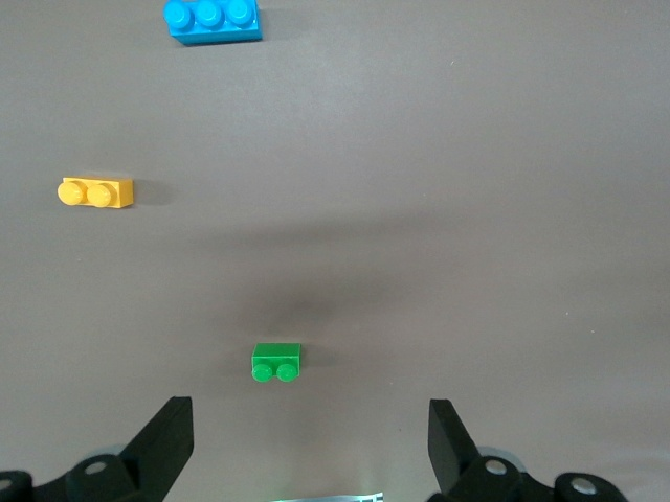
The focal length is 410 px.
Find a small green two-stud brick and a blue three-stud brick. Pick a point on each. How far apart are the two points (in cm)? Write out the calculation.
Small green two-stud brick: pixel (276, 362), depth ≈ 54.7 cm
Blue three-stud brick: pixel (211, 19), depth ≈ 41.4 cm
Gap across the image ≈ 39.1 cm
Depth gap = 54.7 - 41.4 = 13.3 cm
Distance = √(gap across the image² + depth gap²) = √(39.1² + 13.3²) = 41.3 cm
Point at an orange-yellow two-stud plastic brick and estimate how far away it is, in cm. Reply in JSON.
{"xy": [95, 192], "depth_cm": 45.3}
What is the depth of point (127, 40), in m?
0.46
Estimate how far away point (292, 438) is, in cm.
61.8
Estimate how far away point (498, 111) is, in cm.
50.5
